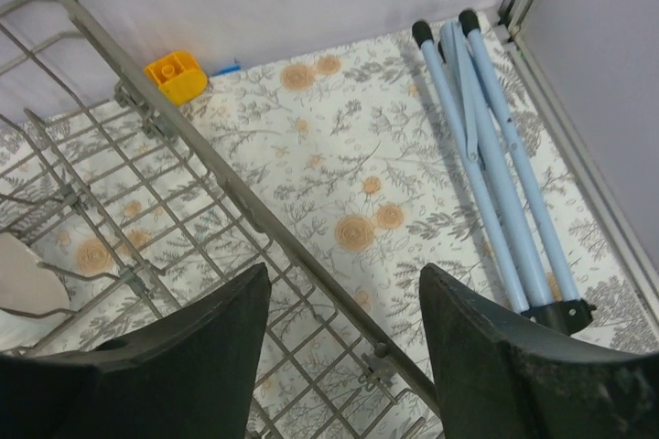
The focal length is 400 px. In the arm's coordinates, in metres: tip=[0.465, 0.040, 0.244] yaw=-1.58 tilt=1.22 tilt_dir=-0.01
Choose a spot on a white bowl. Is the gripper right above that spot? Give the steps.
White bowl: at (0, 281)
Spot straight below the gripper: (346, 329)
Gap right in the picture ≈ -0.268 m
Gap up in the picture ≈ 0.030 m
Picture right, in the arm's axes = (cos(yaw), sin(yaw)) = (cos(-1.58), sin(-1.58)) = (-0.009, -1.000)
Picture up, in the arm's axes = (-sin(yaw), cos(yaw)) = (1.000, -0.009)
Move = gap right · picture right + gap up · picture up = -0.268 · (-0.009, -1.000) + 0.030 · (1.000, -0.009) = (0.032, 0.268) m
Target = tip + move = (0.465, 0.040) + (0.032, 0.268) = (0.497, 0.308) m
Length of the move = √(0.032² + 0.268²) = 0.270 m
Lined up (within 0.02 m)? 0.270 ≥ 0.02, so no
